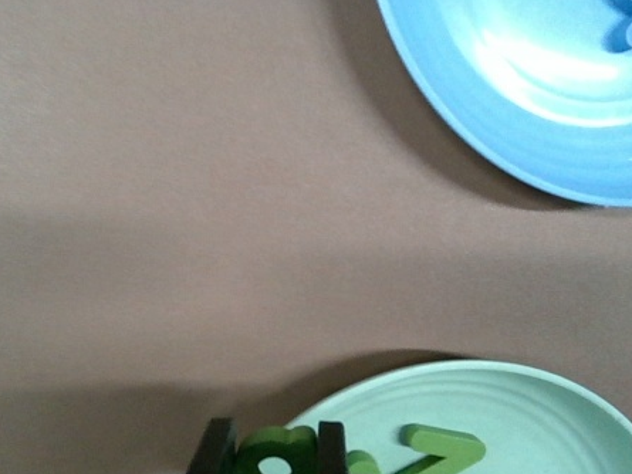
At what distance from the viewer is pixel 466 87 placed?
0.197 meters

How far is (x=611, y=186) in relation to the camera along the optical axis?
0.199 m

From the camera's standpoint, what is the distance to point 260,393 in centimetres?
20.7

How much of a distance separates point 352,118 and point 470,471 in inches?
5.68

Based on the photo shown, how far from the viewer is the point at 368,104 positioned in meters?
0.204

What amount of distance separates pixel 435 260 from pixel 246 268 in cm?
7.2

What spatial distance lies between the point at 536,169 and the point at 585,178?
0.068 feet

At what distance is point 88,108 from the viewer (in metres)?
0.190

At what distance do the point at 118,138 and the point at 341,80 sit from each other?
8.2 cm

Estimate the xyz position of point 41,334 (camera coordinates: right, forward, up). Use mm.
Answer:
(-98, 194, -35)

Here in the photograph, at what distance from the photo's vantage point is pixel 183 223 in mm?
198

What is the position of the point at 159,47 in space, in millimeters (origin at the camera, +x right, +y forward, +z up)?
(-54, 192, 65)

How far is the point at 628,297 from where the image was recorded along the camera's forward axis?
0.225m

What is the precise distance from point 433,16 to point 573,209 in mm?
93

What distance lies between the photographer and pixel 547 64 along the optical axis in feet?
0.675

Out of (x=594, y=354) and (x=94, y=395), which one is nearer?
(x=94, y=395)

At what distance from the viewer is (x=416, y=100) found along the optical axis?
0.206m

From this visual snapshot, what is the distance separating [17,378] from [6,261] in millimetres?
42

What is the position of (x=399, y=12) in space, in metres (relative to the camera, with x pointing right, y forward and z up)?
(0.027, 0.184, 0.074)

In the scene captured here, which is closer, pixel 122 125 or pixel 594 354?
pixel 122 125
